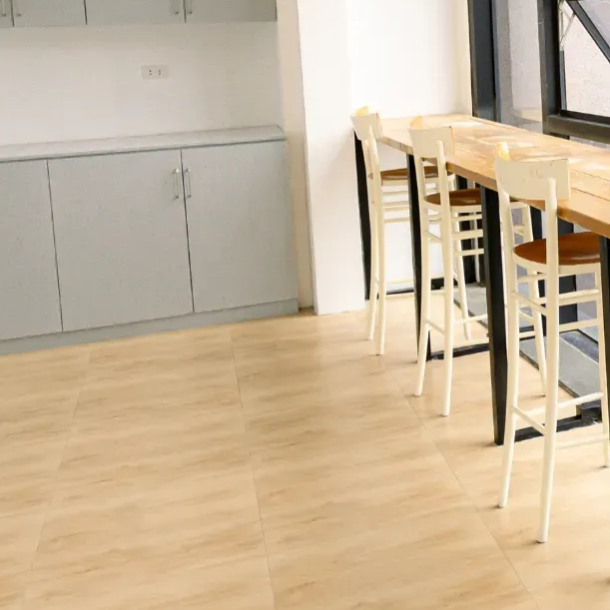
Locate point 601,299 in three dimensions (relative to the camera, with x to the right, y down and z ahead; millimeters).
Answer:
(821, -20, 2411)

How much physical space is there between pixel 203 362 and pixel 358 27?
2009 mm

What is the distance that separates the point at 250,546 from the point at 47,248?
88.2 inches

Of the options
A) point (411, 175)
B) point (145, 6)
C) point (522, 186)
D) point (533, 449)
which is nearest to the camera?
point (522, 186)

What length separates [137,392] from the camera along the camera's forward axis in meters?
4.05

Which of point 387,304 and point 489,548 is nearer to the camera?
point 489,548

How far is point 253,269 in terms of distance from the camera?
4.75 metres

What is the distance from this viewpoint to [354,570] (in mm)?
2659

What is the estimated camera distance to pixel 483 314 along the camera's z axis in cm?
465

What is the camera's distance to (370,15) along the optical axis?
475 cm

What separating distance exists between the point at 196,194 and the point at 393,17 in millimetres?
1505

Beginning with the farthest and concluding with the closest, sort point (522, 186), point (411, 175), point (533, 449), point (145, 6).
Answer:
1. point (145, 6)
2. point (411, 175)
3. point (533, 449)
4. point (522, 186)

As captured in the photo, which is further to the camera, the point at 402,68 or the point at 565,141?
the point at 402,68

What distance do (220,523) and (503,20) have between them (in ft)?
10.4

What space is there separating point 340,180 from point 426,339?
3.96 feet

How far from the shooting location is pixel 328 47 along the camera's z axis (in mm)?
4483

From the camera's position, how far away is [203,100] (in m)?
5.00

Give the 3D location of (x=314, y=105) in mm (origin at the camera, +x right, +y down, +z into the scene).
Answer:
(53, -1056, 4542)

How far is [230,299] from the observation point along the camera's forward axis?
15.6 ft

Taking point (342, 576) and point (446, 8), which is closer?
point (342, 576)

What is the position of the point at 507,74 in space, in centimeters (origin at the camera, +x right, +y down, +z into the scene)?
(116, -131, 479)

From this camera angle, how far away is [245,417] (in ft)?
12.2

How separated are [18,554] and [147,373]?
1.38m
